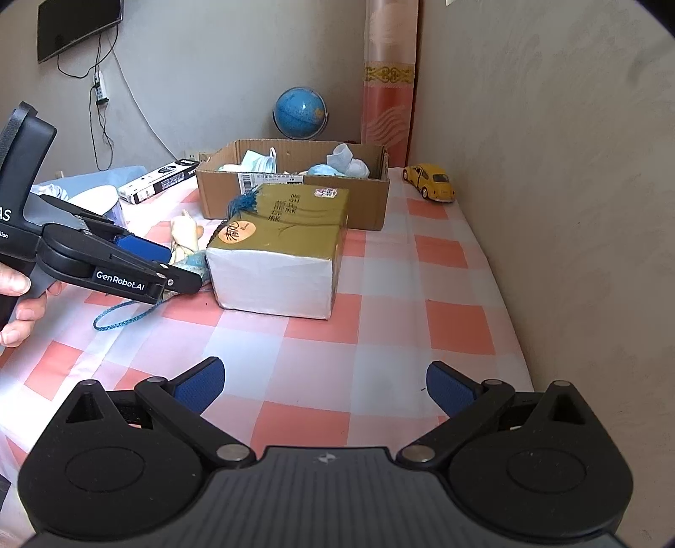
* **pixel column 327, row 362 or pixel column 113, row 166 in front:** Pixel column 327, row 362.
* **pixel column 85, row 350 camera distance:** 208 mm.
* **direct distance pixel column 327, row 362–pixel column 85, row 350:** 207 mm.
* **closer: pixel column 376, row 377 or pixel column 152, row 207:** Pixel column 376, row 377.
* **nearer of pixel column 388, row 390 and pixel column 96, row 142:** Pixel column 388, row 390.
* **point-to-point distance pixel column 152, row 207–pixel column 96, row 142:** 1493 mm.
